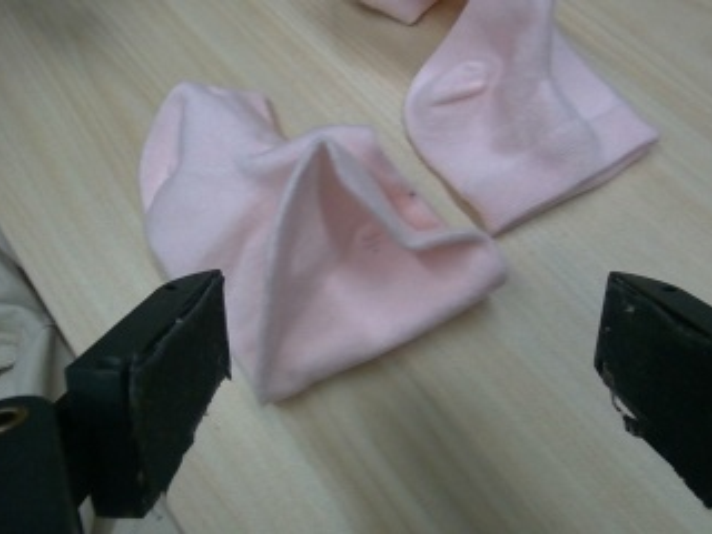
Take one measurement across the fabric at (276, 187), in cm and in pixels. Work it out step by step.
Actual span ≈ 11.1 cm
Opposite edges: (199, 84), (395, 346)
Apparent span = √((395 − 199)² + (346 − 84)²) = 327 px
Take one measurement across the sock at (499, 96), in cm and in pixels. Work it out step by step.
Actual span ≈ 7.2 cm
Opposite edges: (450, 34), (576, 192)
Apparent span = √((576 − 450)² + (192 − 34)²) = 202 px
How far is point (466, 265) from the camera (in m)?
0.149
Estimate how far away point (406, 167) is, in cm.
17.2
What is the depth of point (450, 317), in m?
0.151
